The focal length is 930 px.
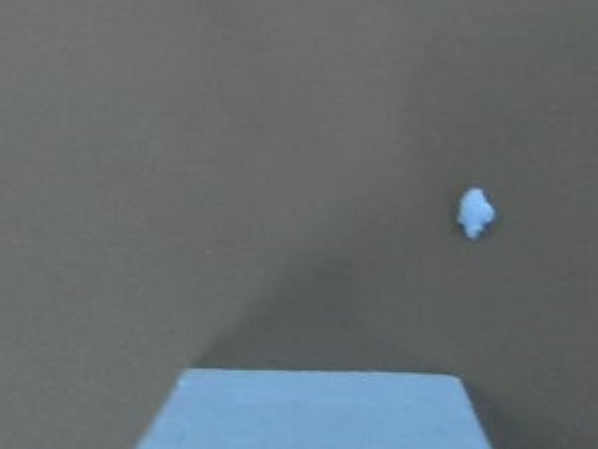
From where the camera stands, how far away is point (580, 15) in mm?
203

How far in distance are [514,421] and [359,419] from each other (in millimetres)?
52

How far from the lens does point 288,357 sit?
0.21m

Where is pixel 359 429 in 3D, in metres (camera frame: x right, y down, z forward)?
(0.011, 0.037, 0.171)

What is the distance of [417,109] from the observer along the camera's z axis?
20.7 centimetres

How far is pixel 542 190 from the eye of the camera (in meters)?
0.21

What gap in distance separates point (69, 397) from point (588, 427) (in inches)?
4.61

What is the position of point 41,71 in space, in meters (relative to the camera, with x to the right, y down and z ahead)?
(-0.058, -0.035, 0.211)

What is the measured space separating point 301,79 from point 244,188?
28 mm

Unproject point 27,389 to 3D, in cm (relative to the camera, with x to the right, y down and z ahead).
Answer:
(-6.2, 3.7, 21.8)

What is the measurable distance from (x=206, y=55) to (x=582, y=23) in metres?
0.08

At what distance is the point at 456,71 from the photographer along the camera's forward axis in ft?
0.68

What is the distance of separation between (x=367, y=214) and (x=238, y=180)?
0.03 meters

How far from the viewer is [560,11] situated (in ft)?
0.67

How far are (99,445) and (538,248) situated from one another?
4.28 inches

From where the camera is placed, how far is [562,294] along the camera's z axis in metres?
0.21

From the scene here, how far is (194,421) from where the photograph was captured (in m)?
0.17

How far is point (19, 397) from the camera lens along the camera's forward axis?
21.8 cm
